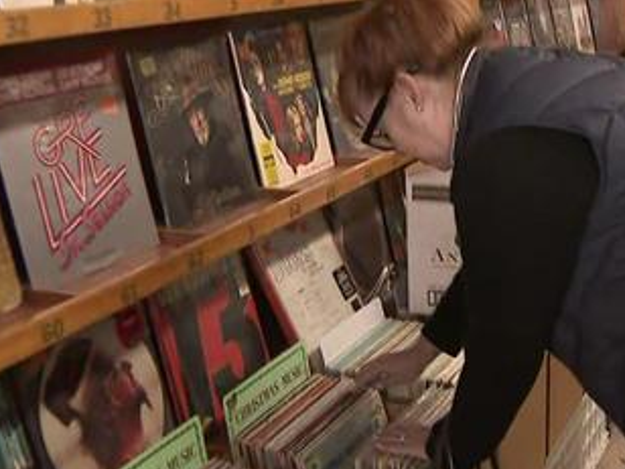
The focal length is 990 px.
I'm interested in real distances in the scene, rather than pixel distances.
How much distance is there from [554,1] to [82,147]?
232 cm

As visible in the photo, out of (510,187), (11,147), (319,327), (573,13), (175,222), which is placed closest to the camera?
(510,187)

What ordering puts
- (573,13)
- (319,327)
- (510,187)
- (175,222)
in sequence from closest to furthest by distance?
(510,187) < (175,222) < (319,327) < (573,13)

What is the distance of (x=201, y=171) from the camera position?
5.36 ft

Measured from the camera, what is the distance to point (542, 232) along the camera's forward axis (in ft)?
3.70

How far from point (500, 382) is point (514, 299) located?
13 centimetres

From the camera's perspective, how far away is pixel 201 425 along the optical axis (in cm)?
166

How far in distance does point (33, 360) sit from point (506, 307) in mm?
683

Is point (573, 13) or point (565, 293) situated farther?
point (573, 13)

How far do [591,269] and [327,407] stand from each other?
67cm

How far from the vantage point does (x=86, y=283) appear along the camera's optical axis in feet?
4.43

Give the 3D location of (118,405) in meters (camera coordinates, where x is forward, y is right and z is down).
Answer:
(1.55, -0.29, 0.26)

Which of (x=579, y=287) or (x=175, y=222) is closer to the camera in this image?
(x=579, y=287)

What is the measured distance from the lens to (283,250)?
193cm

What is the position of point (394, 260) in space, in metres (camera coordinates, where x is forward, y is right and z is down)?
(2.25, 0.19, 0.06)

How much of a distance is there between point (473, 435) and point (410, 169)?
100 centimetres

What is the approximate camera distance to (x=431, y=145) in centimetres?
131

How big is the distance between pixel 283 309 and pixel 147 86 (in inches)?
20.5

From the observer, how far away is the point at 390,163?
6.70 feet

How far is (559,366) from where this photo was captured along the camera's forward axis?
219 cm

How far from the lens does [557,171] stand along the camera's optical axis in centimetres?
114

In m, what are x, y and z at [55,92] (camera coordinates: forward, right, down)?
(1.40, -0.34, -0.19)
